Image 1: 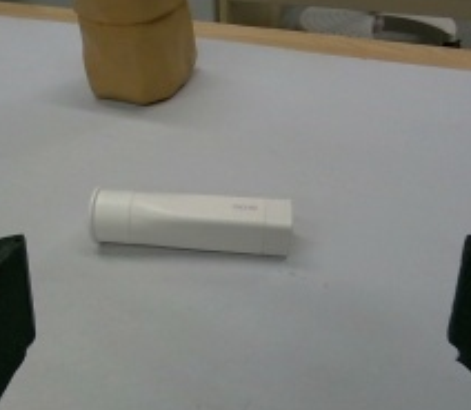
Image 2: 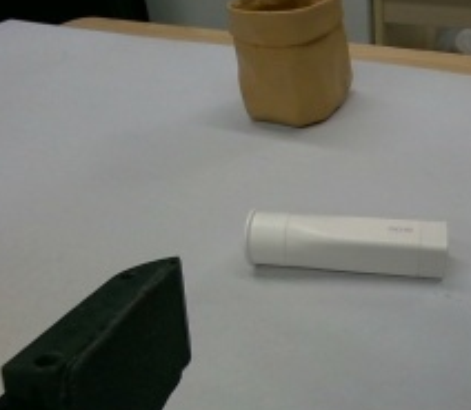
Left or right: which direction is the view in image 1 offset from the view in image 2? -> right
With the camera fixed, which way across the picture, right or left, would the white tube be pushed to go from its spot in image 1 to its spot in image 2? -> right
